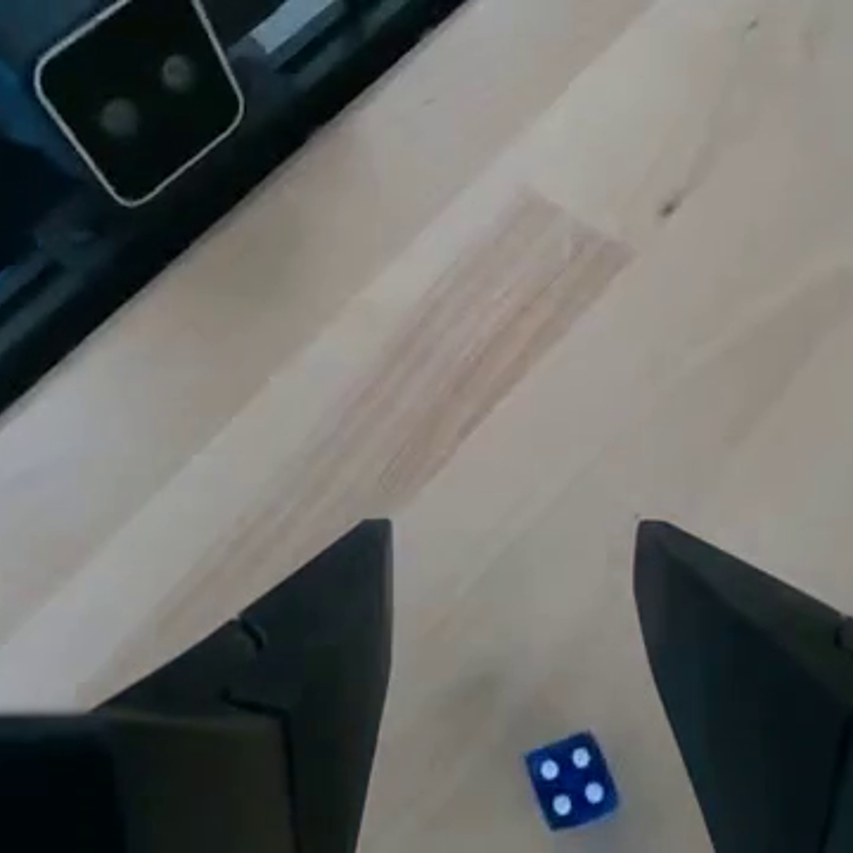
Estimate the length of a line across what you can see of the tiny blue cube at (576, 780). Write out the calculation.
Physical size ≈ 1.3 cm
Edge pixels: (537, 795), (608, 768)
Size in the image = √((608 - 537)² + (795 - 768)²) = 76 px
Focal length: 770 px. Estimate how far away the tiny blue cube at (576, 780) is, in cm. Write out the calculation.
Distance = focal length × physical size / size in the image = 770 × 1.3 / 76 = 13.2 cm
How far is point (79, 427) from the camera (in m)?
0.19
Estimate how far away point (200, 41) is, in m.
0.18
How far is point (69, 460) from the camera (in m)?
0.18
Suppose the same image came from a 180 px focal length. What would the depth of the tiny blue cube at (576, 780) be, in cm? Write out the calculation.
Distance = focal length × physical size / size in the image = 180 × 1.3 / 76 = 3.1 cm
